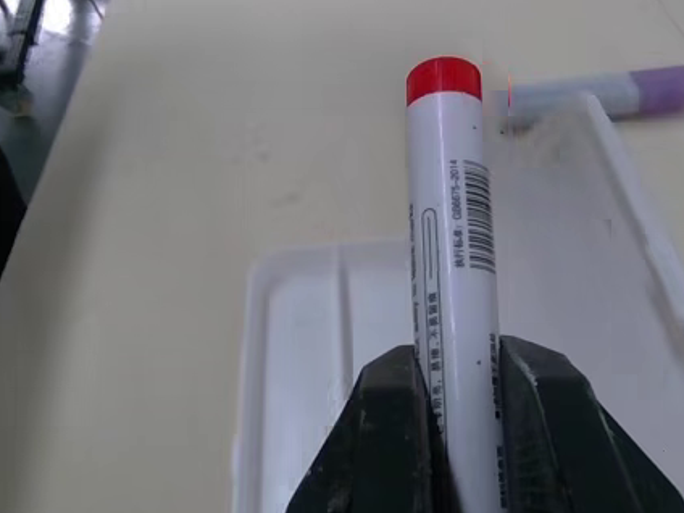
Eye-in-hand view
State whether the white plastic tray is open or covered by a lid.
The white tray is open, with no lid on it.
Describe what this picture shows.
A dark gripper holds a white marker-like stick with a red end above a white plastic tray on a pale tabletop, with a second, purple-ended marker lying behind it.
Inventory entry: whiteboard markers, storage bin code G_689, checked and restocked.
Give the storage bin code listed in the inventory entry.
The storage bin code is G_689.
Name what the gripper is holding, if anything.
The gripper is holding a white marker-like stick with a red end and a printed barcode.
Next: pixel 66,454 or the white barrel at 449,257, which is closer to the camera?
That would be the white barrel at 449,257.
